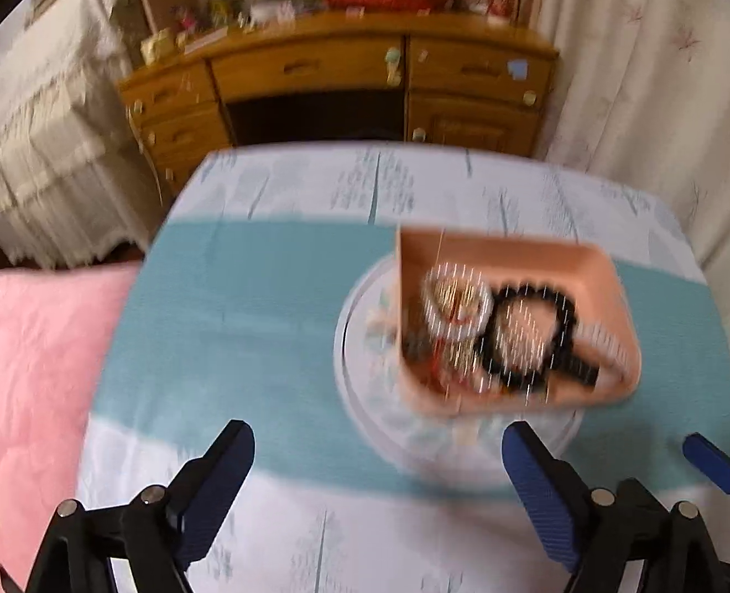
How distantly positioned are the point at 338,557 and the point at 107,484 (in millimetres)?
205

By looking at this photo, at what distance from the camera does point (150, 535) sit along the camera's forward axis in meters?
0.051

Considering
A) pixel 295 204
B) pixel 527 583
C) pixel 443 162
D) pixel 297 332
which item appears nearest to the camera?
pixel 527 583

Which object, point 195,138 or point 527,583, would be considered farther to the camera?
point 195,138

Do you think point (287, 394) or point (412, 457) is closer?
point (412, 457)

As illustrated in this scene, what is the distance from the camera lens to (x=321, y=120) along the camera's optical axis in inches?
32.55

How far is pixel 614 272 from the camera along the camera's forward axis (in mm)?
217

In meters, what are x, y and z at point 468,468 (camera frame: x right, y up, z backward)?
(0.068, -0.112, -0.196)

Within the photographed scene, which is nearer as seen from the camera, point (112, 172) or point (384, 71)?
point (384, 71)

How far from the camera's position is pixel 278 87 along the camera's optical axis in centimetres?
73.1

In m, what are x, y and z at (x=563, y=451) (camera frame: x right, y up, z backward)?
(0.142, -0.106, -0.193)

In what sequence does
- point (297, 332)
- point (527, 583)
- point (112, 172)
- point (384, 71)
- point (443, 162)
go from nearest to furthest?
point (527, 583)
point (297, 332)
point (443, 162)
point (384, 71)
point (112, 172)

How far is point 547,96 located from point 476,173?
21.56 inches

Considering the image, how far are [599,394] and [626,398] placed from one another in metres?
0.079

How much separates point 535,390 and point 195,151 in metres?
1.094

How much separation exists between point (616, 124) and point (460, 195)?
0.354 m

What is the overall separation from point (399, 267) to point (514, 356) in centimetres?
10.7

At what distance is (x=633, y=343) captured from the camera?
0.609ft

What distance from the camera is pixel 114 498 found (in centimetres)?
18.6

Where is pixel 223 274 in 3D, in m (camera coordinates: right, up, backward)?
(-0.130, 0.023, -0.296)

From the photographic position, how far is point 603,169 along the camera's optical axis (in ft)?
1.473

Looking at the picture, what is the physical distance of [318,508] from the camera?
187mm

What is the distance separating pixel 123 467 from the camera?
20.2cm
